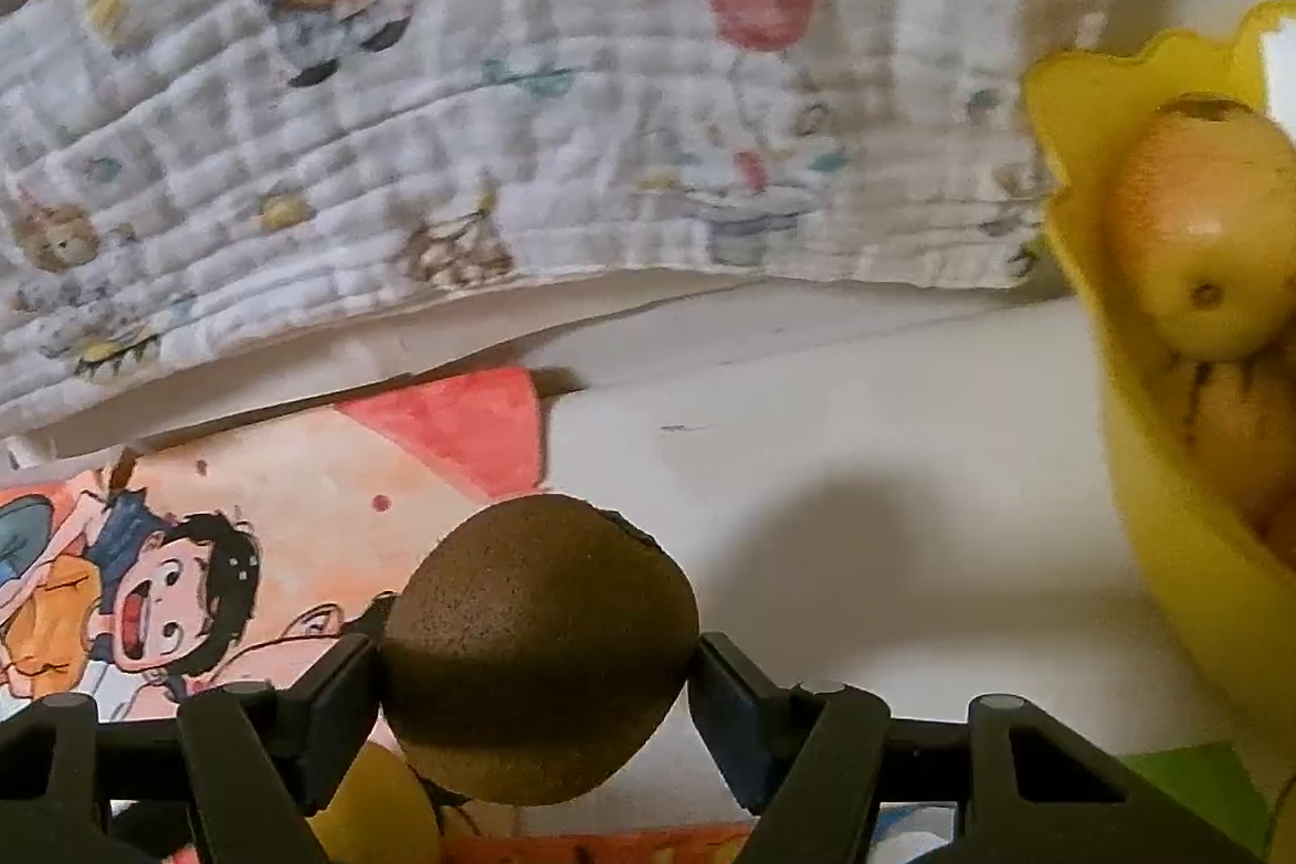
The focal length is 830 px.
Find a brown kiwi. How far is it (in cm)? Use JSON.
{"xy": [537, 654], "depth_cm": 12.4}
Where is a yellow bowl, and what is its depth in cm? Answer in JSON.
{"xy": [1211, 577], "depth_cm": 11.5}
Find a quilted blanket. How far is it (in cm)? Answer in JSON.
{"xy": [349, 58], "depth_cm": 17.7}
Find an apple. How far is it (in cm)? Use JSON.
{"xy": [1211, 234], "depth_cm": 11.8}
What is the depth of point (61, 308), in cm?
23.5
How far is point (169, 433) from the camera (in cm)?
33.6
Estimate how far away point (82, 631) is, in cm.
30.7
